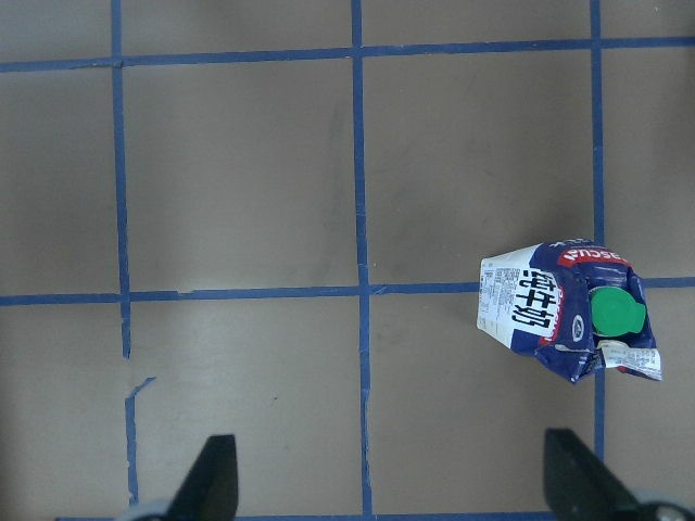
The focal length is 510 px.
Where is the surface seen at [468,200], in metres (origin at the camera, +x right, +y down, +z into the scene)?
(0.119, -0.060, 0.506)

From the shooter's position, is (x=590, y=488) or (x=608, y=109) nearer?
(x=590, y=488)

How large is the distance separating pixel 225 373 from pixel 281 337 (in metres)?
0.070

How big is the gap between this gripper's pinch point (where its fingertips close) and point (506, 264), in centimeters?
31.7

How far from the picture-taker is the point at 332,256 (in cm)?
51.1

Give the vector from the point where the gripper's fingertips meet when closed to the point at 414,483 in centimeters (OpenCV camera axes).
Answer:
(5.5, 17.2, 36.0)

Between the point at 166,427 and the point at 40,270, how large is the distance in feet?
0.680

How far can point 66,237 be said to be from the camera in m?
0.517

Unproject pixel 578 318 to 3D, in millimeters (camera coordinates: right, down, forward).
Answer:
(149, 38, 330)

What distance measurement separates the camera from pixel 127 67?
0.507 meters

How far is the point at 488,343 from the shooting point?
0.512 metres

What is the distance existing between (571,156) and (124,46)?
0.461 metres

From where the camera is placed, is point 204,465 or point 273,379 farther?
point 273,379

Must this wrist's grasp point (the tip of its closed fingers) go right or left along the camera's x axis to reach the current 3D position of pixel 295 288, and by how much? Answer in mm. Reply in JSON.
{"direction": "left", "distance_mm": 67}

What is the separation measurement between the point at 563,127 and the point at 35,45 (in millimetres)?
537

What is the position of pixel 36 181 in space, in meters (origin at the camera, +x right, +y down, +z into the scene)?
(-0.321, -0.081, 0.515)

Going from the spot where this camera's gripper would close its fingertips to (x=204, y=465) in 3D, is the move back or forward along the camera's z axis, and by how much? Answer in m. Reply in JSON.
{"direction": "back", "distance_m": 0.034}

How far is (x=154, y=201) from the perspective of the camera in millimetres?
513

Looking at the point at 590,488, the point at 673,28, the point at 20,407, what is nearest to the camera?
the point at 590,488

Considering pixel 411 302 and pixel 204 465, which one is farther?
pixel 411 302

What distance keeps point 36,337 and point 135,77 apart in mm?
286

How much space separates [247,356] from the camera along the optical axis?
518 millimetres

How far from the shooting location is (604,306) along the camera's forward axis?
31.9 cm

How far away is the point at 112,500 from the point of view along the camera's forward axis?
52.8 cm

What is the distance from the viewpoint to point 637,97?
49.7cm

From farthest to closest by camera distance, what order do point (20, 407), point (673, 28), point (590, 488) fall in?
1. point (20, 407)
2. point (673, 28)
3. point (590, 488)

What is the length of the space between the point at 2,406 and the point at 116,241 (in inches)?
8.44
